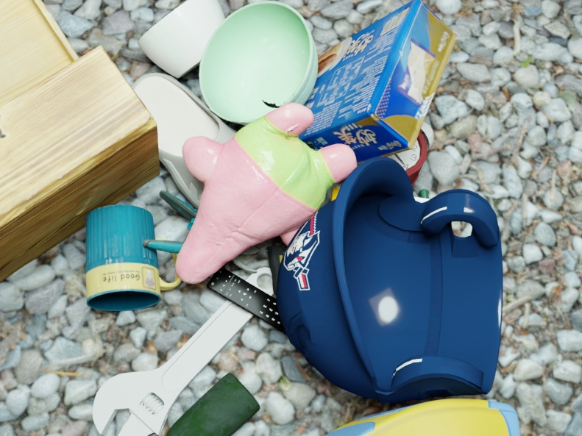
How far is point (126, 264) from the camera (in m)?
0.756
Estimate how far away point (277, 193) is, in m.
0.700
